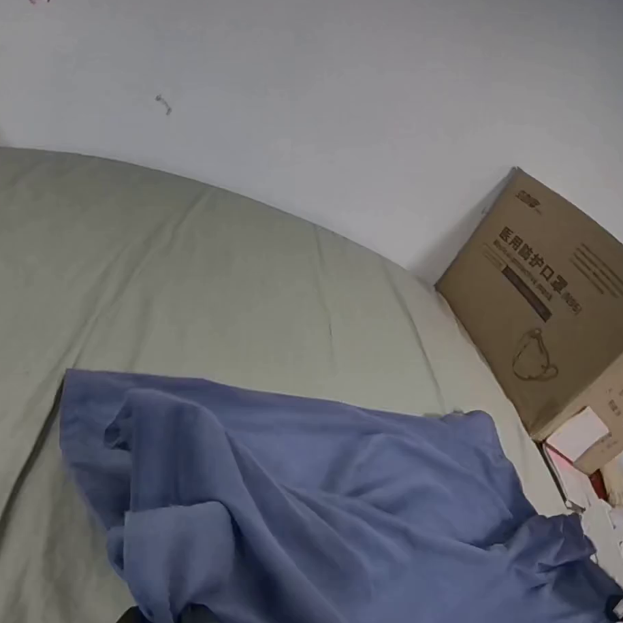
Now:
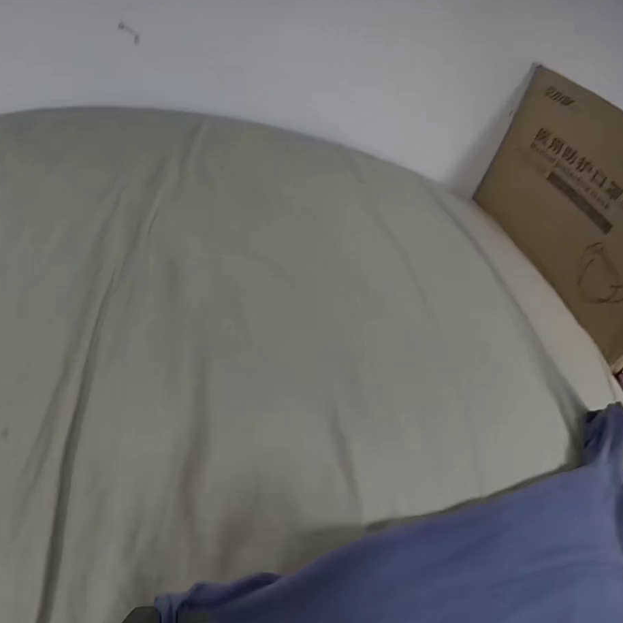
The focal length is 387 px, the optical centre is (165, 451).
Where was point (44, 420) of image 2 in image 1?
[53, 373]
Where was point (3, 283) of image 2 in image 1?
[37, 291]
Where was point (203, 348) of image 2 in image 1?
[155, 354]
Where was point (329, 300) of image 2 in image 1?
[252, 340]
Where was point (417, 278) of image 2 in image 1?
[334, 336]
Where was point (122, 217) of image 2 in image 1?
[123, 263]
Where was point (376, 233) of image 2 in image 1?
[313, 301]
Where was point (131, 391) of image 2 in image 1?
[106, 368]
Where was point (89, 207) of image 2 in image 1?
[102, 251]
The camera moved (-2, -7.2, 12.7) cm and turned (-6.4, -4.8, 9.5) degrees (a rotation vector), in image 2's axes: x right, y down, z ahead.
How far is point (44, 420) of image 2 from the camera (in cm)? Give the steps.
Match in image 1: (53, 373)
Lens distortion: small
With the camera's turn undone = (53, 373) rotated by (6.4, 4.8, -9.5) degrees = (70, 346)
Disparity in y = 346 - 420 = -74 px
Pixels from centre = 346 - 451 = -105 px
Depth = (focal length * move down - pixels from centre * move ahead) / disparity = (387 * (-7.2) - (-105) * 12.7) / (-74) = (-2786.4 - (-1333.5)) / (-74) = -1452.9 / (-74) = 19.6 cm
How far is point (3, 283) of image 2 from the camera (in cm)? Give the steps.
Match in image 1: (37, 291)
Lens distortion: too large to triangulate
Depth by eye: about 24.4 cm
